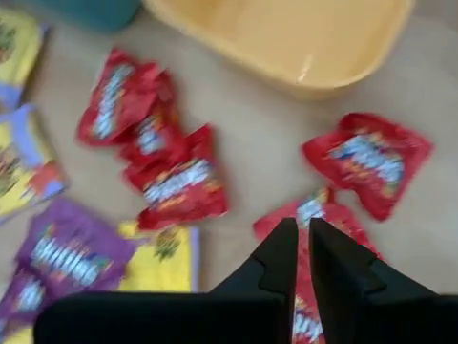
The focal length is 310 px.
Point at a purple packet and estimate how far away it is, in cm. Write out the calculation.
Position in the image: (74, 251)
Opposite edges: (49, 289), (97, 217)
Size in the image = √((97 − 49)² + (289 − 217)²) = 87 px
True size ≈ 6.3 cm
Distance = focal length × true size ÷ size in the image = 310 × 6.3 ÷ 87 = 22.4 cm
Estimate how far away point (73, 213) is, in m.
0.246
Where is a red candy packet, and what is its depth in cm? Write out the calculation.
Position in the image: (371, 154)
Opposite edges: (337, 127), (408, 184)
Size in the image = √((408 − 337)² + (184 − 127)²) = 91 px
True size ≈ 6.4 cm
Distance = focal length × true size ÷ size in the image = 310 × 6.4 ÷ 91 = 21.8 cm
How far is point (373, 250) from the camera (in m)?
0.219
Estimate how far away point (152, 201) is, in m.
0.223
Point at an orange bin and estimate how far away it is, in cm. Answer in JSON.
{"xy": [312, 44], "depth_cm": 23.0}
